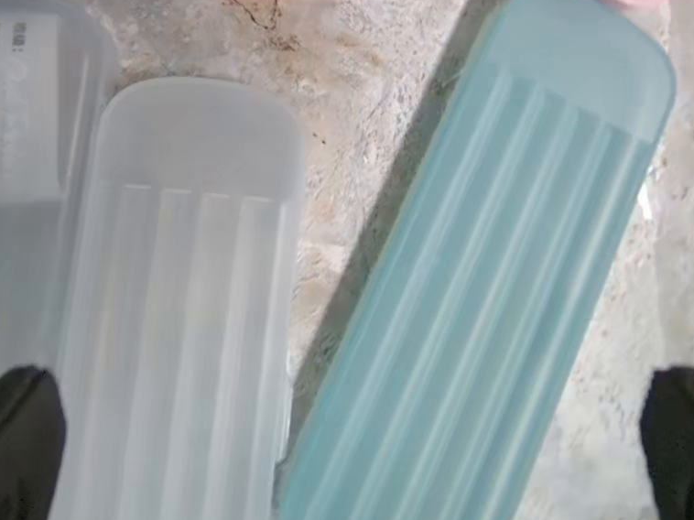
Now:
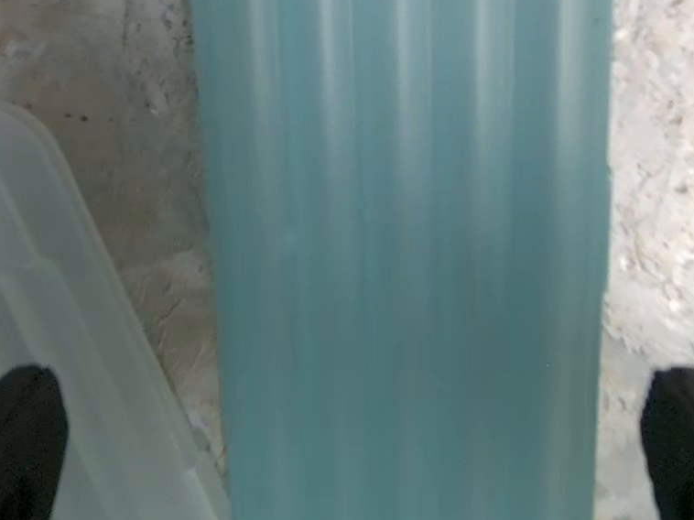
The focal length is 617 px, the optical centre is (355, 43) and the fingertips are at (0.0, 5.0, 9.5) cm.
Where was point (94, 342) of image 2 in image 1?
[278, 270]
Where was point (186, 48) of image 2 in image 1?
[407, 137]
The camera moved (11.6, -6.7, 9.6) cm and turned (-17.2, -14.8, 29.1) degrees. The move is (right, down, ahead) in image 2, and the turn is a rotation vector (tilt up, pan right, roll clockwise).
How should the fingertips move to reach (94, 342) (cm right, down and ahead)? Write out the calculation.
In image 1: (278, 270)
Lens distortion: small
Corrected for the turn = (278, 270) rotated by (17.2, 14.8, -29.1) degrees = (503, 53)
Parallax in x = 503 − 94 = 409 px
Pixels from centre = 503 − 355 = 148 px
Depth = (focal length × move right − pixels from centre × move ahead) ÷ parallax = (617 × 11.6 − 148 × 9.6) ÷ 409 = (7157.2 − 1420.8) ÷ 409 = 5736.4 ÷ 409 = 14.0 cm
Right of the camera ≈ -5.9 cm
Down from the camera ≈ 6.4 cm
From the fingertips = (right, down, depth) − fingertips = (-5.9, 6.4, 14.0) − (0.0, 5.0, 9.5) = (-5.9, 1.4, 4.5) cm
Between the fingers? no
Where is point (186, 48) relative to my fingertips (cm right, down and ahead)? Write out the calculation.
In image 1: (407, 137)
Lens distortion: small
Corrected for the turn = (407, 137) rotated by (17.2, 14.8, -29.1) degrees = (565, -125)
Parallax in x = 565 − 186 = 379 px
Pixels from centre = 565 − 355 = 210 px
Depth = (focal length × move right − pixels from centre × move ahead) ÷ parallax = (617 × 11.6 − 210 × 9.6) ÷ 379 = (7157.2 − 2016) ÷ 379 = 5141.2 ÷ 379 = 13.6 cm
Right of the camera = (x − centre x) × depth ÷ focal length = (186 − 355) × 13.6 ÷ 617 = -3.7 cm
Down from the camera = (y − centre y) × depth ÷ focal length = (48 − 43) × 13.6 ÷ 617 = 0.1 cm
From the fingertips = (right, down, depth) − fingertips = (-3.7, 0.1, 13.6) − (0.0, 5.0, 9.5) = (-3.7, -4.9, 4.1) cm
Between the fingers? no
